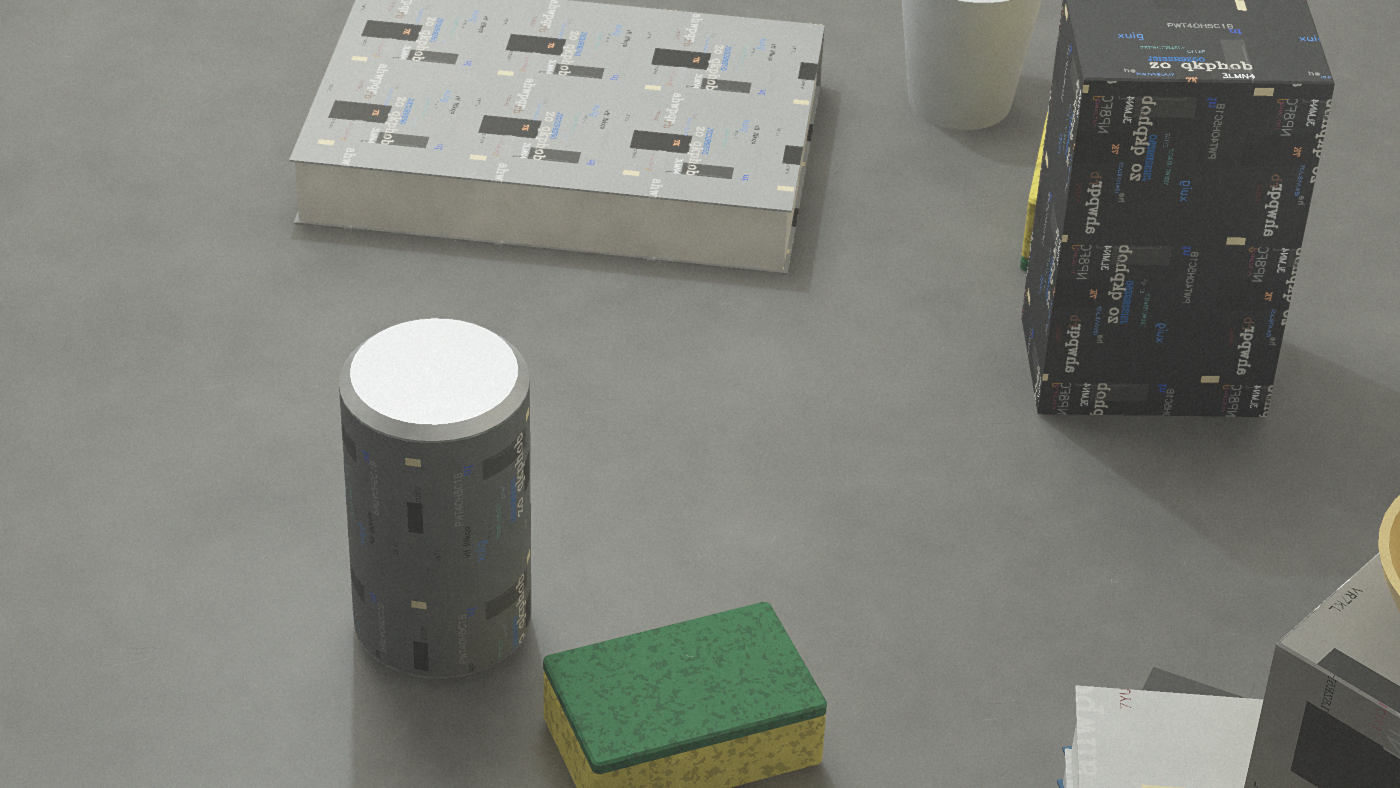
<question>How much is the width of the can at pixel [438, 496]?</question>
<answer>2.5 inches</answer>
<question>Need to know how long the can at pixel [438, 496] is before moving on.</question>
<answer>5.2 inches</answer>
<question>Would you say the book at pixel [566, 129] or the sponge at pixel [686, 705] is farther from the camera?</question>
<answer>the book</answer>
<question>What's the distance between the sponge at pixel [686, 705] and the can at pixel [438, 496]?</question>
<answer>4.5 inches</answer>
